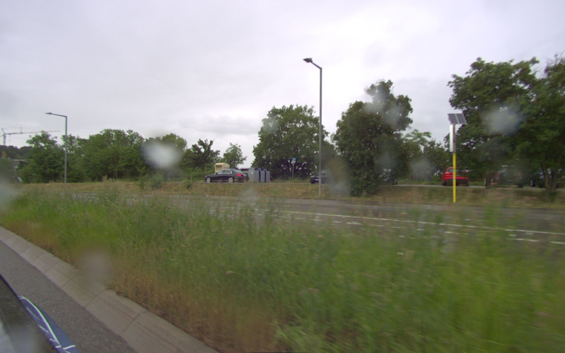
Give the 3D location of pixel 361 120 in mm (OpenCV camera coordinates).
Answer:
(4686, -3011, 16523)

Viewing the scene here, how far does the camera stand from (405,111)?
602 inches

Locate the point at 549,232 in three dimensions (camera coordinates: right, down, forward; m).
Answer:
(2.19, 0.45, 2.37)

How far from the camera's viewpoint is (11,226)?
8.41 metres

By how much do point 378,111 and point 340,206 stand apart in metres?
14.8

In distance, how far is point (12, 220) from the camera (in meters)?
9.02

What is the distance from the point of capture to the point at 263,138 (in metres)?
37.1

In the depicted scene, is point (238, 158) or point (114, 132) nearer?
point (238, 158)

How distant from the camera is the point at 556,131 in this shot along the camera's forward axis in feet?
36.7

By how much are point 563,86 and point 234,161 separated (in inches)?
1311

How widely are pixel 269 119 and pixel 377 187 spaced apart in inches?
997

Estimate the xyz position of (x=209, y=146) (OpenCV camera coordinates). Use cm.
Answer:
(-830, -342, 3557)

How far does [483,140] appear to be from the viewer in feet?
46.6

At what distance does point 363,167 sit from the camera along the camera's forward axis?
17.4 metres

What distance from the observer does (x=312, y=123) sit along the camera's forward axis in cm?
4116

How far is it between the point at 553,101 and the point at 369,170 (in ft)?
27.3

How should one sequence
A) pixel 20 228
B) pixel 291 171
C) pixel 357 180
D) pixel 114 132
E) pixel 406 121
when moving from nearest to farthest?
pixel 20 228 → pixel 406 121 → pixel 357 180 → pixel 291 171 → pixel 114 132

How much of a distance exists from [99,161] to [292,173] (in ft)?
96.3

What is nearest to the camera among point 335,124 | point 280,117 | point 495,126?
point 495,126

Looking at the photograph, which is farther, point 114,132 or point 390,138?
point 114,132

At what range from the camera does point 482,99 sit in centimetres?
1389

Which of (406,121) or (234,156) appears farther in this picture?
(234,156)

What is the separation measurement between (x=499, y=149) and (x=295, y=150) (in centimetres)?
2676
